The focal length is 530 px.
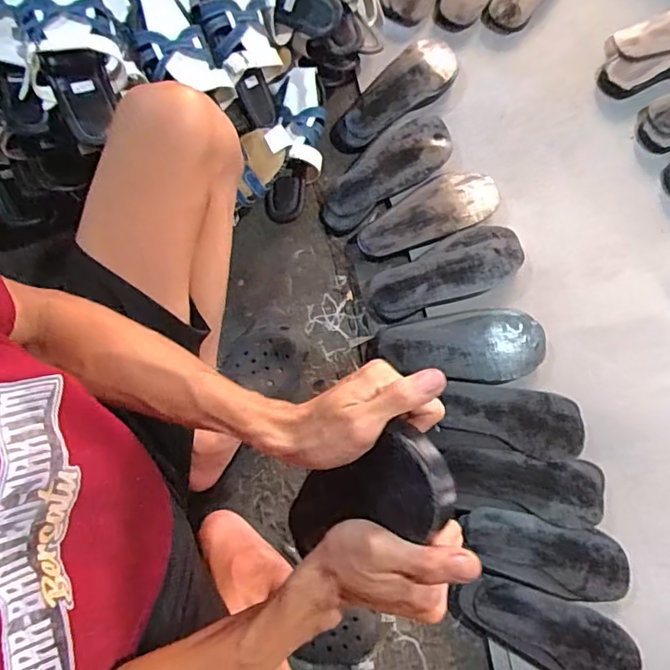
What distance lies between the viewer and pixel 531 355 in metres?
0.754

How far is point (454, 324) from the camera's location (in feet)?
2.498

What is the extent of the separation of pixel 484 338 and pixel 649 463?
31.1cm

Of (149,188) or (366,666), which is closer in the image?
(149,188)

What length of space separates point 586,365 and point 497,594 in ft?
1.148

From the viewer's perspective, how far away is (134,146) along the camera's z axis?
1.614 feet

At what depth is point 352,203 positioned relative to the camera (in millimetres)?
839

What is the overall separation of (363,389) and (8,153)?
2.087 feet

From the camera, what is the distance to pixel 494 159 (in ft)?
2.822

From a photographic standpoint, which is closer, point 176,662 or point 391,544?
point 391,544

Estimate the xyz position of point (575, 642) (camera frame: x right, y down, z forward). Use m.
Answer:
(0.322, 0.412, 0.704)

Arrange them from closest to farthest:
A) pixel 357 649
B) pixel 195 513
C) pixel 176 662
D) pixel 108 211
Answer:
pixel 176 662, pixel 108 211, pixel 357 649, pixel 195 513

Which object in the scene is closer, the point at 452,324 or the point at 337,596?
the point at 337,596

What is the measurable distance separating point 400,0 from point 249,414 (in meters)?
0.842

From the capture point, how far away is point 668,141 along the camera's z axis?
2.838ft

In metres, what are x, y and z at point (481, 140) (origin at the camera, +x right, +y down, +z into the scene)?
(0.242, -0.319, 0.865)

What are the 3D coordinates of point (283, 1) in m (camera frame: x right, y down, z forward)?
(-0.076, -0.494, 0.778)

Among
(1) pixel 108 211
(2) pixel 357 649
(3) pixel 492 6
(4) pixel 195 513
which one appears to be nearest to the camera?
(1) pixel 108 211

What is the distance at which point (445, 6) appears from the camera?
3.017ft

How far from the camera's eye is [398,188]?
836mm

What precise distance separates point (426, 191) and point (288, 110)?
0.257 meters

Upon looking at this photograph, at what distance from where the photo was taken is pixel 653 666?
0.704 m

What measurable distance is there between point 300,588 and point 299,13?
778 millimetres
